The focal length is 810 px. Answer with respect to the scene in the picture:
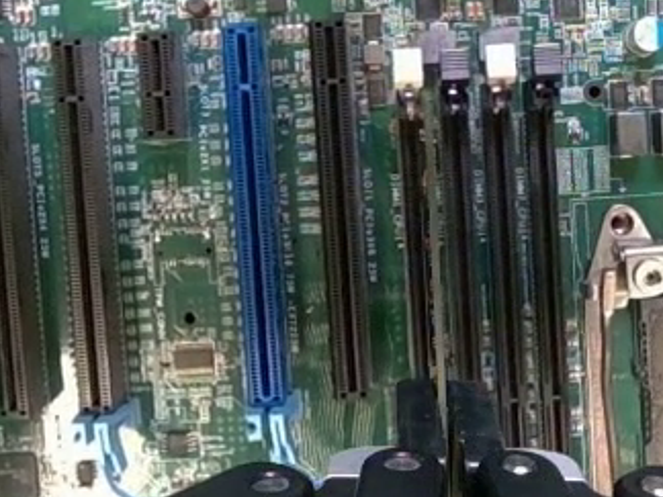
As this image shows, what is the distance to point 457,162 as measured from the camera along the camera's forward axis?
19.3 cm

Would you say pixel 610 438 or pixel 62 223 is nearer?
pixel 610 438

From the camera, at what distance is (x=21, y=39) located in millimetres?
201

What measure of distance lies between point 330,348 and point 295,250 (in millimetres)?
26

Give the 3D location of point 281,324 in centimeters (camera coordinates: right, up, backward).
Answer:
(-1.2, -1.8, -19.9)

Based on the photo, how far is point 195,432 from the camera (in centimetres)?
21.0

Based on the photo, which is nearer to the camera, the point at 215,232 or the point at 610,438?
the point at 610,438

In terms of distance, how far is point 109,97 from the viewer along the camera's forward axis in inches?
7.93

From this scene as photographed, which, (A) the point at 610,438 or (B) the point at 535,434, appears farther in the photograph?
(B) the point at 535,434

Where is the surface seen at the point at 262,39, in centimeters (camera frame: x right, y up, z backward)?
(-1.7, 5.1, -19.6)

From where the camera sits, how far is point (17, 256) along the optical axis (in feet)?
0.658

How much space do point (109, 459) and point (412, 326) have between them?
7.8 cm

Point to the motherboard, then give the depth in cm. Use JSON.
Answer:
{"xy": [199, 273], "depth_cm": 20.5}

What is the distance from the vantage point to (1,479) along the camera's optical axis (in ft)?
0.703

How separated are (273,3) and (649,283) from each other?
11.4 cm

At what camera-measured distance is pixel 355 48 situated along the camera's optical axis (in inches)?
7.66

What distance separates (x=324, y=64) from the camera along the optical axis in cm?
18.8

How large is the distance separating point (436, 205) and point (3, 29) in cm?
11.7
